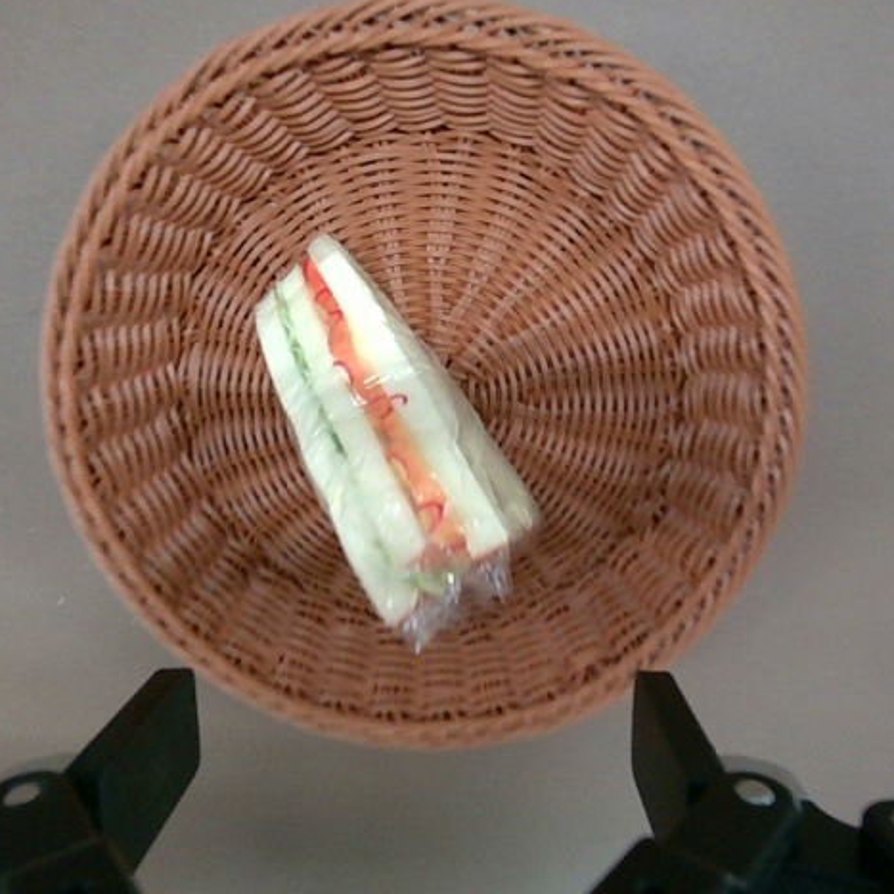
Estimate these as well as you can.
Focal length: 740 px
If this photo were mirrored left to right, would the part of the basket at (625, 301) end up on the right half?
Answer: No
A hand reaching in from which edge of the photo is more likely to knock the basket at (625, 301), right or left?
Answer: Right
